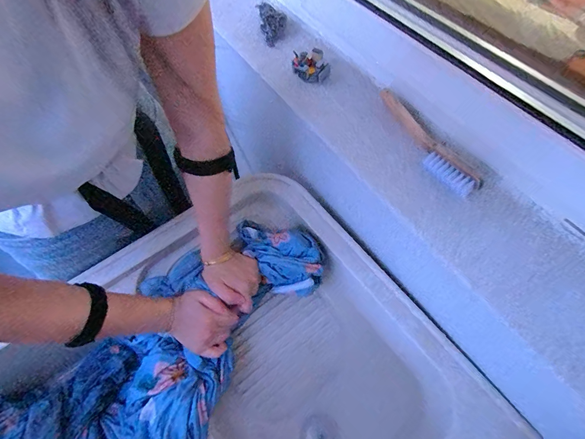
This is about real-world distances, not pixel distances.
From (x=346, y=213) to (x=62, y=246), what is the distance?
45.8 cm

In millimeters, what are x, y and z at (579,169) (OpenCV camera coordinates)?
(307, -54, 338)

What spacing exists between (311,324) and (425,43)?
1.587 feet

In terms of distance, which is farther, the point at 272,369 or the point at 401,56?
the point at 272,369

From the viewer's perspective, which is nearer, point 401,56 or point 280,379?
point 401,56

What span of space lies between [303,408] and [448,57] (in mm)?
582

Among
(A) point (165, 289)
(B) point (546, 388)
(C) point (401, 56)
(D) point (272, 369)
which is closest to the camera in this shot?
(B) point (546, 388)

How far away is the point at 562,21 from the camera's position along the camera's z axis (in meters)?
1.253

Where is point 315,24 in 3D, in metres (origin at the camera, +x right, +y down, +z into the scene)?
(0.041, -0.354, 0.576)

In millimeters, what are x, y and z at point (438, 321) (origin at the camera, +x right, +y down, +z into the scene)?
(223, 155, 482)

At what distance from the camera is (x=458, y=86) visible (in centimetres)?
40.2

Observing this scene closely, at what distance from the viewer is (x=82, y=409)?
57.0 centimetres

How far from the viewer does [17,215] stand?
1.321 ft

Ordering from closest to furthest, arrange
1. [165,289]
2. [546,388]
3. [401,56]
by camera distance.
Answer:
[546,388], [401,56], [165,289]

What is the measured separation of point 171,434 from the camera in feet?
1.485

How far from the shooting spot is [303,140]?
22.18 inches

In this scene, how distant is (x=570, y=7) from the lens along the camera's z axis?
1280mm

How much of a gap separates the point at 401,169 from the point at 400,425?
41.6 centimetres

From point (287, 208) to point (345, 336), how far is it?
263mm

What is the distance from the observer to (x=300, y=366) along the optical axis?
0.581 meters

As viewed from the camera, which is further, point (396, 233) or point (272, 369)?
point (272, 369)

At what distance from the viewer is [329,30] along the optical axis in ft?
1.827

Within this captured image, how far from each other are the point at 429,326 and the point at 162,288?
0.424m
